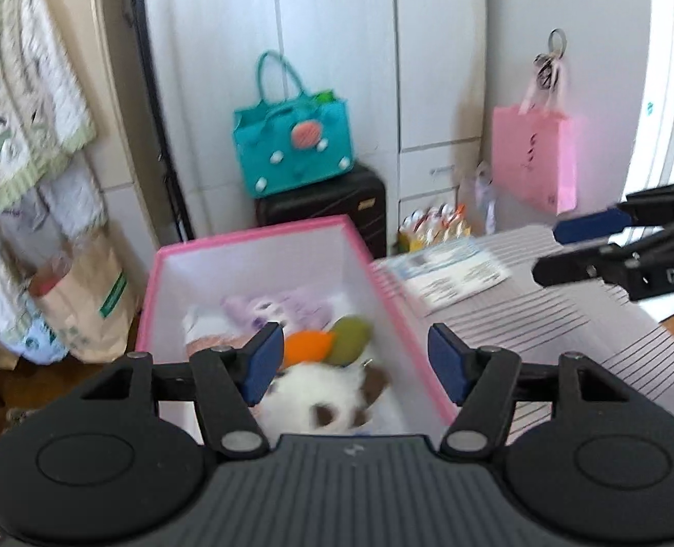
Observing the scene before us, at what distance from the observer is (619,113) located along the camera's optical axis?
25.13 inches

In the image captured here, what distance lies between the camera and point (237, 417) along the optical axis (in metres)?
0.068

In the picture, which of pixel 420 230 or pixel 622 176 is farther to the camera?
pixel 420 230

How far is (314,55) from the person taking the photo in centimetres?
91.2

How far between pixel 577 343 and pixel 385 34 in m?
0.954

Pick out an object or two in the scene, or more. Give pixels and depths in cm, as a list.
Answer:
- paper bag [92,295]: 90.2 cm

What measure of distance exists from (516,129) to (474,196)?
348mm

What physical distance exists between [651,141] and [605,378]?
0.910m

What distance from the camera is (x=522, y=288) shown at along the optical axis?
0.439m

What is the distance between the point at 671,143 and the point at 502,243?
2.036ft

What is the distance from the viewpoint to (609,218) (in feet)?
0.633

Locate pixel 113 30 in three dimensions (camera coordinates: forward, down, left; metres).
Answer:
(0.814, -0.692, 0.670)

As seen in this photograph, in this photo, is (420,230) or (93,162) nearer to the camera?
(93,162)

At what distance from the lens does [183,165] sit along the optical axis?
0.983 metres

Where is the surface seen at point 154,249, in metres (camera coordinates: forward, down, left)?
(1.204, -0.072, 0.623)

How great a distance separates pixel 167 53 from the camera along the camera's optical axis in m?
0.789

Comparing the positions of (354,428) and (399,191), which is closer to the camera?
(354,428)

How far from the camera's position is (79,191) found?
0.933 m
